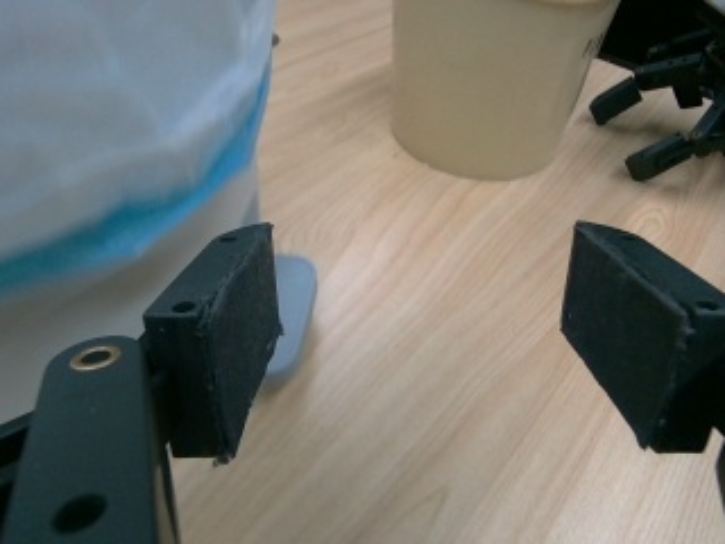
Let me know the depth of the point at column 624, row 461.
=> 8.5 in.
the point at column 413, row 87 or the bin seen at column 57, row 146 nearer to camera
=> The bin seen at column 57, row 146.
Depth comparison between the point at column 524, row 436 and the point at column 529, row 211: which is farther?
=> The point at column 529, row 211.
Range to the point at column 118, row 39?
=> 3.6 in.
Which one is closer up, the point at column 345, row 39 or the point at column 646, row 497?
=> The point at column 646, row 497.
